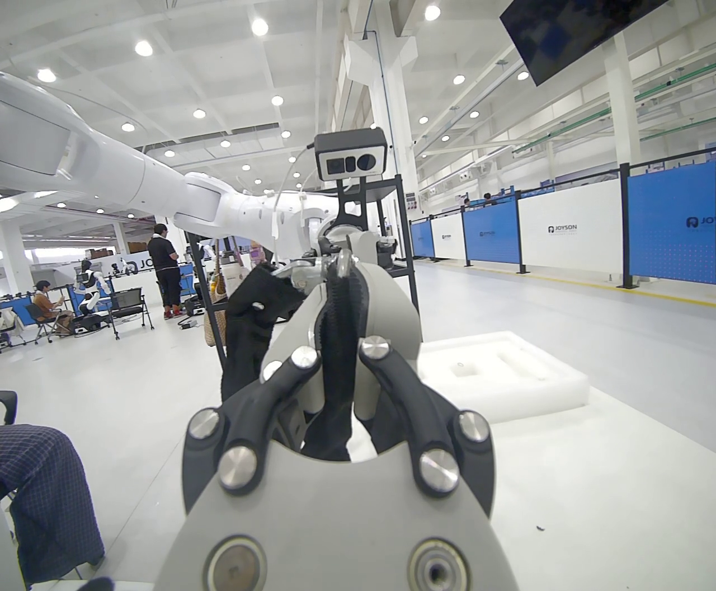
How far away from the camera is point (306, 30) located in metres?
3.389

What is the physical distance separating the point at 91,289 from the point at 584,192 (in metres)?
6.970

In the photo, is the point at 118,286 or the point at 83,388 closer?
the point at 83,388

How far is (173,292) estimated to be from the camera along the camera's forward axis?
4270 millimetres

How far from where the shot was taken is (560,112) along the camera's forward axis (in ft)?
13.152

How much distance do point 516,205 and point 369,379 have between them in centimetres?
429.9

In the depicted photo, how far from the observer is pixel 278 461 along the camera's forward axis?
0.205ft

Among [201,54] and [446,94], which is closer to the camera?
[201,54]

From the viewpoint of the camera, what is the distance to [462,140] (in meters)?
5.497

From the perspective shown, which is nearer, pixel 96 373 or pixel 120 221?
pixel 96 373

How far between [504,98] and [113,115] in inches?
259.68

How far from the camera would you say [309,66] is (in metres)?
3.996

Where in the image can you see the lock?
(335,263)

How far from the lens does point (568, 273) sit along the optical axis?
10.553 feet

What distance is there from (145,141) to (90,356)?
4.079 metres

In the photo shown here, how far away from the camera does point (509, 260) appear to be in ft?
12.427

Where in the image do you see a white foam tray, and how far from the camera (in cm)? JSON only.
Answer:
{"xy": [503, 370], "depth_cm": 44.9}

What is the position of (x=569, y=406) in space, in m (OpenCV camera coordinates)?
(0.325, 0.170, 0.370)

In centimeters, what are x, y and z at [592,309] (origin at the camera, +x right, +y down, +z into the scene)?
(211.3, 17.9, 218.4)
